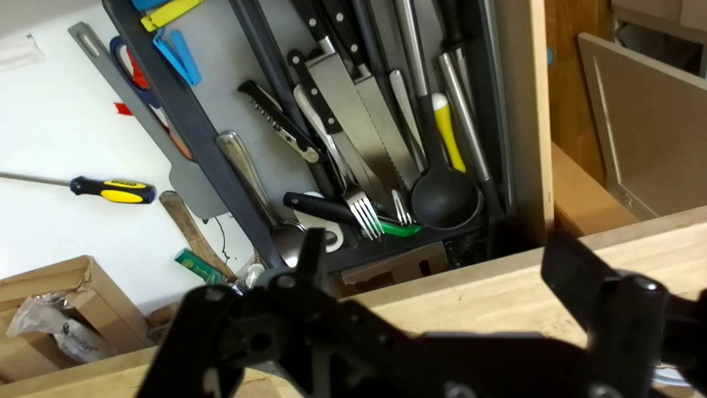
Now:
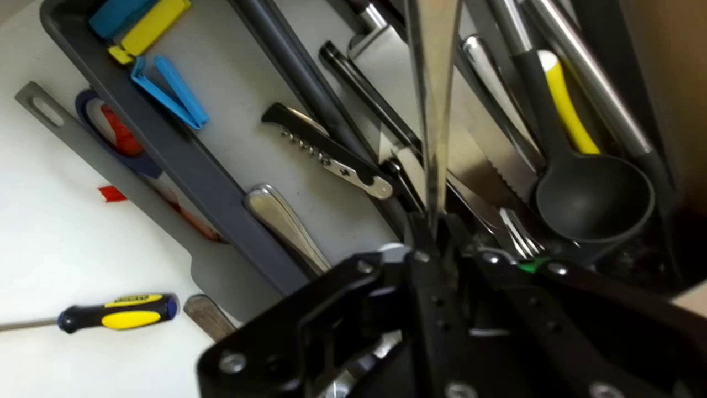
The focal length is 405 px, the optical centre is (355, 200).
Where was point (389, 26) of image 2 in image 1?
[336, 53]
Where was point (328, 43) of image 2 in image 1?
[294, 50]
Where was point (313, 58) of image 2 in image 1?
[283, 57]
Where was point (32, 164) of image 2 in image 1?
[71, 75]
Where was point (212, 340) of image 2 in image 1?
[175, 224]
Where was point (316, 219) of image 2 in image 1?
[263, 162]
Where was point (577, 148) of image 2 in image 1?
[451, 163]
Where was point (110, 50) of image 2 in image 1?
[142, 19]
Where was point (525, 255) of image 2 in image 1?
[402, 222]
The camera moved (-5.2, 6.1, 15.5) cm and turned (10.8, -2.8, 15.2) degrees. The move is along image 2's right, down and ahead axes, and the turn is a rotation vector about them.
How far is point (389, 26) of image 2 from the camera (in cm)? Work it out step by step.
Match in image 1: (336, 53)
Lens distortion: small
Without the rotation = (336, 53) rotated by (-10.8, 2.8, -15.2) degrees = (330, 141)
Shift in y = 141 - 26 = 115 px
Pixels from centre = 141 - 200 = -59 px
Depth = (focal length * move down - pixels from centre * move ahead) / shift = (405 * 6.1 - (-59) * 15.5) / 115 = (2470.5 - (-914.5)) / 115 = 3385 / 115 = 29.4 cm
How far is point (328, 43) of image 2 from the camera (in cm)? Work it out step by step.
Match in image 1: (294, 50)
Lens distortion: small
Without the rotation = (294, 50) rotated by (-10.8, 2.8, -15.2) degrees = (291, 149)
Shift in y = 149 - 43 = 106 px
Pixels from centre = 149 - 200 = -51 px
Depth = (focal length * move down - pixels from centre * move ahead) / shift = (405 * 6.1 - (-51) * 15.5) / 106 = (2470.5 - (-790.5)) / 106 = 3261 / 106 = 30.8 cm
